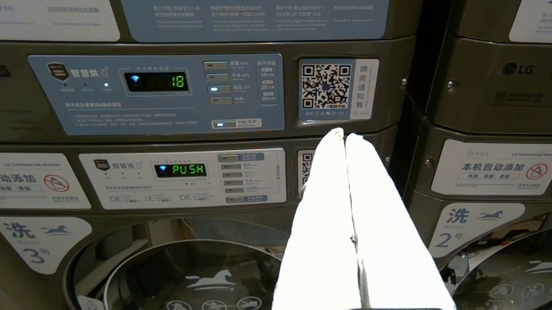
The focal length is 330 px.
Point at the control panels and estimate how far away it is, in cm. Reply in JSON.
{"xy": [156, 93], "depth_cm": 39.3}
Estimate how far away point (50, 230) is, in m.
0.531
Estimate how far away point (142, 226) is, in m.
0.533
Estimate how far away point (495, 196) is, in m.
0.553
